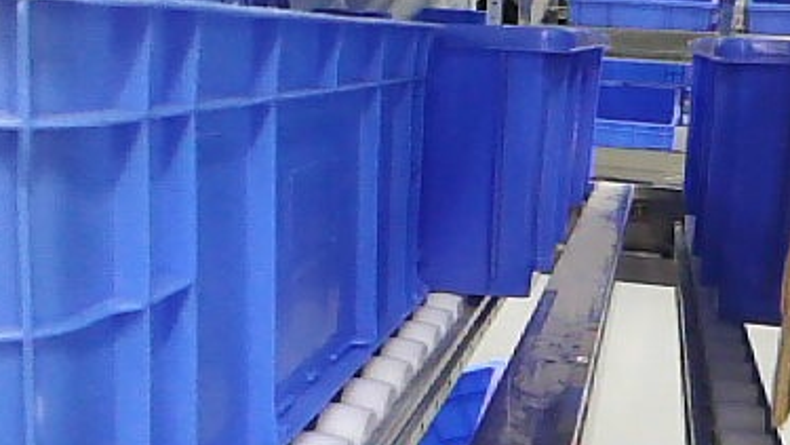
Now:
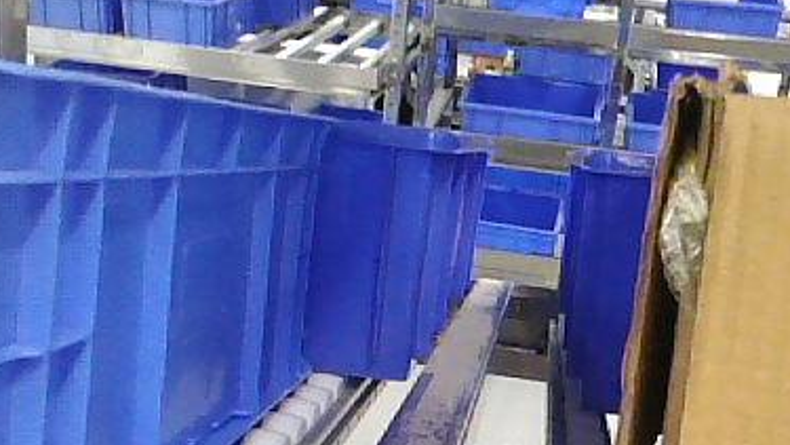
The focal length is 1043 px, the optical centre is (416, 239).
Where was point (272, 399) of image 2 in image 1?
[391, 325]
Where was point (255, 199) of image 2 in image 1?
[360, 117]
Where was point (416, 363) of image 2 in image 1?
[538, 277]
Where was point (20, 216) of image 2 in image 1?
[105, 159]
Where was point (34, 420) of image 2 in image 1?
[140, 377]
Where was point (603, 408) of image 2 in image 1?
[742, 317]
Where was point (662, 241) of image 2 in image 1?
out of view
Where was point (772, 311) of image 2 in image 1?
out of view
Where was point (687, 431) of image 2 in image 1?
out of view
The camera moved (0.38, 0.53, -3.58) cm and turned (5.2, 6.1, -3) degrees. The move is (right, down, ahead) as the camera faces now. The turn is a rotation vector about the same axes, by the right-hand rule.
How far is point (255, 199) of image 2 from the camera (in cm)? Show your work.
In image 1: (360, 117)
Lens distortion: small
Without the rotation = (360, 117) rotated by (-5.2, -6.1, 3) degrees = (252, 206)
Disparity in y = 206 − 199 = 7 px, too small to triangulate
Depth ≈ 51.7 cm
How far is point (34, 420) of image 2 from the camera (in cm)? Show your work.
In image 1: (140, 377)
Lens distortion: small
Without the rotation = (140, 377) rotated by (-5.2, -6.1, 3) degrees = (2, 463)
Disparity in y = 463 − 420 = 43 px
Pixels from centre = 463 − 239 = 224 px
Depth = (focal length × move down − pixels from centre × move ahead) / disparity = (1043 × 0.53 − 224 × (-3.58)) / 43 = (552.79 − (-801.92)) / 43 = 1354.71 / 43 = 31.5 cm
